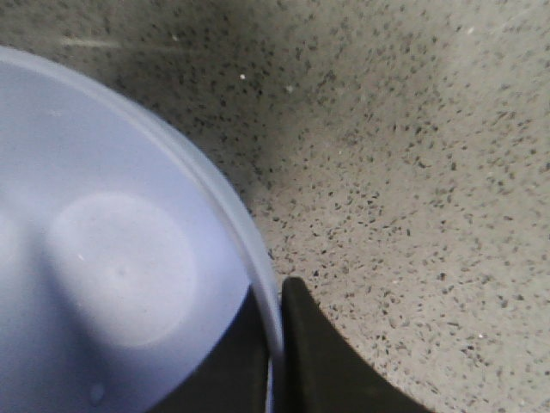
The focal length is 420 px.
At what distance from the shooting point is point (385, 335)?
0.180m

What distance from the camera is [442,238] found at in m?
0.179

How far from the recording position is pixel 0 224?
142 mm

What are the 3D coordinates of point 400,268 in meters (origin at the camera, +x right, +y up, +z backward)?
(0.052, -0.030, -0.179)

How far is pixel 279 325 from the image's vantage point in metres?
0.093

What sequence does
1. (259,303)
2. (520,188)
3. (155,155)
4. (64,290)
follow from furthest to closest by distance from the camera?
(520,188)
(64,290)
(155,155)
(259,303)

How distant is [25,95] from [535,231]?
193 millimetres

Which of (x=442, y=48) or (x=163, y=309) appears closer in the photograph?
(x=163, y=309)

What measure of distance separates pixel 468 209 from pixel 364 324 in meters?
0.066

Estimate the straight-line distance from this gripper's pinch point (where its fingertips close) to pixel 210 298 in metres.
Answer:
0.037

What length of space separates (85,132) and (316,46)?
0.331 feet

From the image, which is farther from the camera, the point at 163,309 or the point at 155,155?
the point at 163,309

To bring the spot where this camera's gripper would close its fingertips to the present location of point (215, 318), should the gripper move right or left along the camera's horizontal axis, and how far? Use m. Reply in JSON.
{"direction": "left", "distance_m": 0.022}

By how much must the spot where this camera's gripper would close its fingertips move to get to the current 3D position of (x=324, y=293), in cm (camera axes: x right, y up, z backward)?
(1.9, -0.9, -6.3)

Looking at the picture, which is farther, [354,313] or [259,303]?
[354,313]

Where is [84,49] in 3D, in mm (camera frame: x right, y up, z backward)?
(-83, 63, -181)

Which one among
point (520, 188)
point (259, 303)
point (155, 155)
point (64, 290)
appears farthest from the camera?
point (520, 188)

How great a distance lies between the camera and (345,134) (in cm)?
18.0

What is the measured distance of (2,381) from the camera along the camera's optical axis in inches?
5.61

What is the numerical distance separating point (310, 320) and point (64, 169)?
3.87 inches

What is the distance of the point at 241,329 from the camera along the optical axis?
3.44 inches

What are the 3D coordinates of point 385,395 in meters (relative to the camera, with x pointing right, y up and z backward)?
(0.016, -0.030, -0.064)

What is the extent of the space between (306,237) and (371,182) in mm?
36

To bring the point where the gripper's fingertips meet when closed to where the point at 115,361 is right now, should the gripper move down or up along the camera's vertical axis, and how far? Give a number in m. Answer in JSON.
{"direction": "down", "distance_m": 0.027}

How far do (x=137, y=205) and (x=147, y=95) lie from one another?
0.193 feet

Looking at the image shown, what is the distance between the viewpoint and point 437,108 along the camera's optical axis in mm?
179

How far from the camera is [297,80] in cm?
18.1
